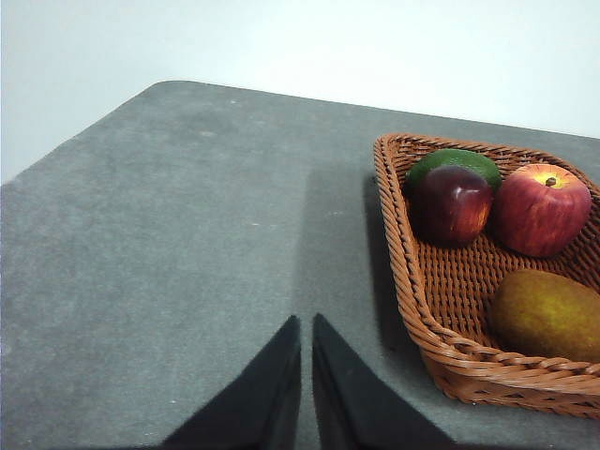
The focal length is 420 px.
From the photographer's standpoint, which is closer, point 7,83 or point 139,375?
point 139,375

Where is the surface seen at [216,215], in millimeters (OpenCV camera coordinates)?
(-80, -9, 375)

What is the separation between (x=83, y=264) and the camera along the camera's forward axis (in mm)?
301

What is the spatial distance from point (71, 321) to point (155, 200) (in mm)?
149

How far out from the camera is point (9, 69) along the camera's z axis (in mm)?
691

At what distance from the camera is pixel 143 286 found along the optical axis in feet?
0.951

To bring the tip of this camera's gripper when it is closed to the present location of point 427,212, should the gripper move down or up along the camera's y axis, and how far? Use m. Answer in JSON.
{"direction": "up", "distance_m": 0.041}

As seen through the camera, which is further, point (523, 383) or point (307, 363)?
point (307, 363)

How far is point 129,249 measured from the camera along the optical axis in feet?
1.050

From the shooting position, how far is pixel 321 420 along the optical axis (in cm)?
10.8

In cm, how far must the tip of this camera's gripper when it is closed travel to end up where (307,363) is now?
13.9

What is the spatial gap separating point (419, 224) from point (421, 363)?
0.137m

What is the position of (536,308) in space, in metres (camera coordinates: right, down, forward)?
(0.134, 0.049, 0.251)

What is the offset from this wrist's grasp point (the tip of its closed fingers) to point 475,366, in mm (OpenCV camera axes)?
(77, 35, 74)

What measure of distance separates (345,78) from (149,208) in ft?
1.393

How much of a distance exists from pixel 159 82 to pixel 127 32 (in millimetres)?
83

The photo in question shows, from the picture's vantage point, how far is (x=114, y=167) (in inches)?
16.73

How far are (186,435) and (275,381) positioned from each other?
21 millimetres

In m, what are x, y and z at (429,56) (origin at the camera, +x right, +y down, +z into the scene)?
(0.187, -0.258, 0.652)

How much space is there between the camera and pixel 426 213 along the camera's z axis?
14.06 inches

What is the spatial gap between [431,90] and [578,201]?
40.3cm

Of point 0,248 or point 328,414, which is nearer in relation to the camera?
point 328,414

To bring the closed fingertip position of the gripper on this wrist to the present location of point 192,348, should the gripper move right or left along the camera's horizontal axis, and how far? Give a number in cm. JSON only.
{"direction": "left", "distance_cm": 6.8}

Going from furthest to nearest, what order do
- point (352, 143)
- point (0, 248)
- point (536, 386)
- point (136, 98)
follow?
point (136, 98) > point (352, 143) > point (0, 248) > point (536, 386)

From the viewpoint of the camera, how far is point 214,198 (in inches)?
15.71

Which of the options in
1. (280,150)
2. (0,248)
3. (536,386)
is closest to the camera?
(536,386)

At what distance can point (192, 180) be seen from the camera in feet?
1.385
